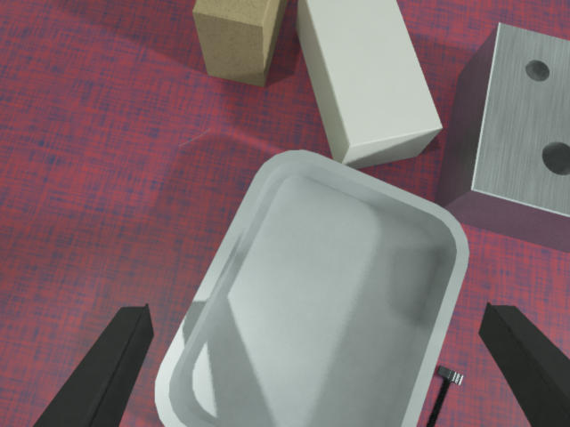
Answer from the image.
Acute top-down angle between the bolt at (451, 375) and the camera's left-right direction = 63 degrees
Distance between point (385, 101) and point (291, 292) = 0.090 metres
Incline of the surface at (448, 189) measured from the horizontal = 90 degrees
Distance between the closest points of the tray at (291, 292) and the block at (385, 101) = 0.004 metres
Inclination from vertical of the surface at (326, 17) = 90 degrees
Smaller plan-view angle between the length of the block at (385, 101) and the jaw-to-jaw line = 77 degrees
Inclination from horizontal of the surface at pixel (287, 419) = 0 degrees
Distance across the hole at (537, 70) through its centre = 0.010 metres
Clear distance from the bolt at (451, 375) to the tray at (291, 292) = 0.009 metres
